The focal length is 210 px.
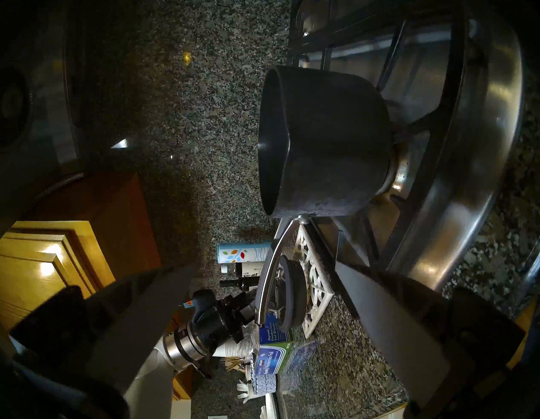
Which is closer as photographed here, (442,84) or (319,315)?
(442,84)

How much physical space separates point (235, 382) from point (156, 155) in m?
1.350

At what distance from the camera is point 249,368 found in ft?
3.581

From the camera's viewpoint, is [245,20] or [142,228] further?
[142,228]

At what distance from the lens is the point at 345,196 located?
0.567 feet

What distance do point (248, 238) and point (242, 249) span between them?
14.9 cm

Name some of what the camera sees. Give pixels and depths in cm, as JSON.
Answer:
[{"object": "pot", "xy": [330, 140], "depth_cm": 14.6}]

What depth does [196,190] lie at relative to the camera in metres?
0.671

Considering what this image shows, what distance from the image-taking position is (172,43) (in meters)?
0.448

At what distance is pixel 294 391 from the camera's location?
0.548m

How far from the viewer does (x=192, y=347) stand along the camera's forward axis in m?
0.347

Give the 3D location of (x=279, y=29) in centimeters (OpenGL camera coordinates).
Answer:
(2.5, 46.6, -47.1)

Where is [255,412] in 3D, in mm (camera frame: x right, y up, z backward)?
(-79, -1196, -1019)

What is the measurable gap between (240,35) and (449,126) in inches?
22.21

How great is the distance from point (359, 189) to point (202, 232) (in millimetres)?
681

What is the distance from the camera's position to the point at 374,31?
6.72 inches

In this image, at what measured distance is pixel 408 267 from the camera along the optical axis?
174 mm

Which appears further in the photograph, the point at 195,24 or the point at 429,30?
the point at 195,24
